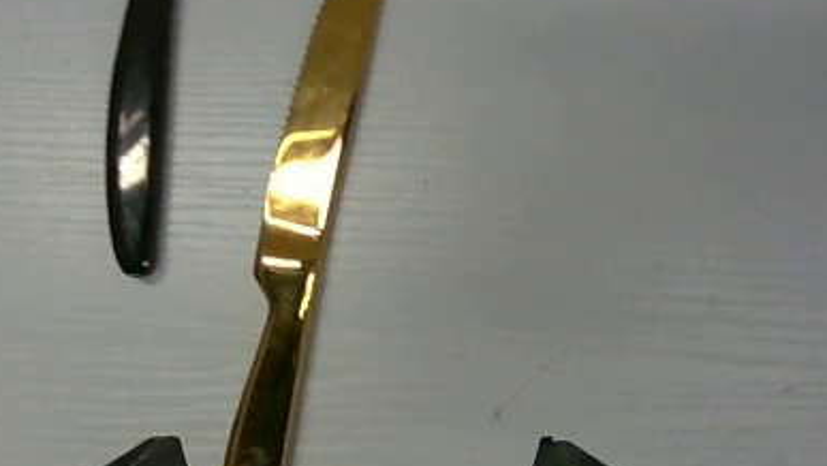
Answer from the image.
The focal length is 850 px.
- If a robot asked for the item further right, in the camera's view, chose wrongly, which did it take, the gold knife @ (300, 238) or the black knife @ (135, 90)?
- the black knife
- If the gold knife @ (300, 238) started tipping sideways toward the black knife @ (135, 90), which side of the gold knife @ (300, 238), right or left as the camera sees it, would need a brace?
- left
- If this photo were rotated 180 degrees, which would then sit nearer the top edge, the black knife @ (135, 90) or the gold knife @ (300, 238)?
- the gold knife
